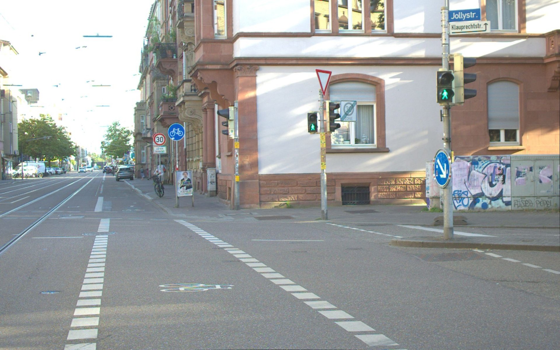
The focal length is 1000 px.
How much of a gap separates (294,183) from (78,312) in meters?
22.6

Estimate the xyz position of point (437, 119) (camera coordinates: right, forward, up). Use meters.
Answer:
(5.33, 33.40, 1.74)

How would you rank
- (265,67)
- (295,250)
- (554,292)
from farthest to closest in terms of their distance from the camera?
(265,67) → (295,250) → (554,292)

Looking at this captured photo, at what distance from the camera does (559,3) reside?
3388 cm

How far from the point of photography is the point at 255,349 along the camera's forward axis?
8.04m

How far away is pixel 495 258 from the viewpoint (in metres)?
15.3

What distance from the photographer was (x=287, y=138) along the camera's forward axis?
32.6 metres

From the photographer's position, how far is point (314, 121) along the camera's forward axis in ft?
108

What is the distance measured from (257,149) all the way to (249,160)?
0.44 metres

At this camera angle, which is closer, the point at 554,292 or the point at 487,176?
the point at 554,292

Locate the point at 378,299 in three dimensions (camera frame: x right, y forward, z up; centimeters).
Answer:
(110, 1100, -140)

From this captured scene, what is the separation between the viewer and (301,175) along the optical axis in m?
32.6

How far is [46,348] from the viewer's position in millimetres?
8202

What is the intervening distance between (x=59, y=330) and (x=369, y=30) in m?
25.7

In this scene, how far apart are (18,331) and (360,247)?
8890mm

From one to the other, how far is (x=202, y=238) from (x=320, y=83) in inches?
543

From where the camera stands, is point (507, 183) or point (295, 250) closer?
point (295, 250)

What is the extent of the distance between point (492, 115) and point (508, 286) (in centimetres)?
2204

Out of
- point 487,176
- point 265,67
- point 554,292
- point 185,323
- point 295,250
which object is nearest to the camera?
point 185,323

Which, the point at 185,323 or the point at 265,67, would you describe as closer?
the point at 185,323

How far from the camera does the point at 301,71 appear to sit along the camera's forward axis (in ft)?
107

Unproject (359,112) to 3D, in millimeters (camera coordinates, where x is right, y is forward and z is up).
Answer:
(2290, 28177, 1661)

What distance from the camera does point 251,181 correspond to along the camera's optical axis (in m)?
32.3
